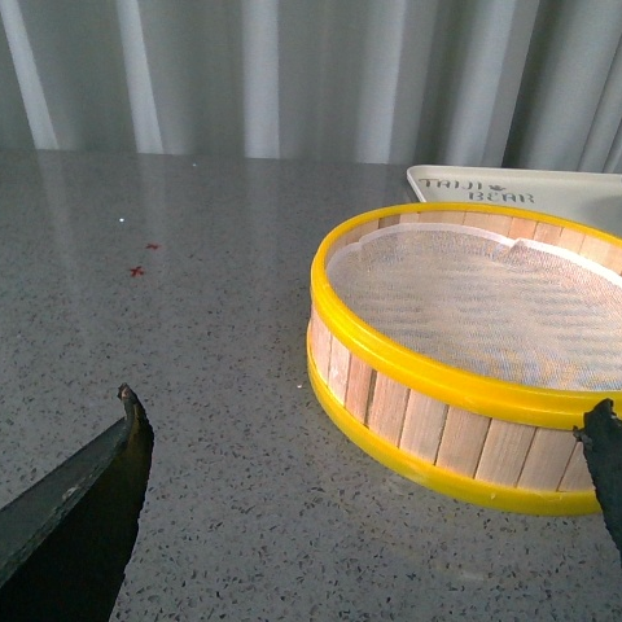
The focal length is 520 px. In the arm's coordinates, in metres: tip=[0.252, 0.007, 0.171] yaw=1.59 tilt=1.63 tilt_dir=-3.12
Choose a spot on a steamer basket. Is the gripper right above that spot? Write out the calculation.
Steamer basket: at (506, 434)
Where the gripper would land: below the image
Error right in the image: about 0.070 m
Error up in the image: about 0.085 m
Image right, in the arm's axes = (cos(yaw), sin(yaw)) = (cos(1.59), sin(1.59)) = (-0.019, 1.000)
Image up, in the arm's axes = (-sin(yaw), cos(yaw)) = (-1.000, -0.019)
Move = error right * image right + error up * image up = 0.070 * (-0.019, 1.000) + 0.085 * (-1.000, -0.019) = (-0.086, 0.068) m
Target = tip + move = (0.252, 0.007) + (-0.086, 0.068) = (0.166, 0.075) m
Length of the move = sqrt((-0.086)^2 + 0.068^2) = 0.110 m
Lined up (within 0.02 m)? 0.110 >= 0.02, so no
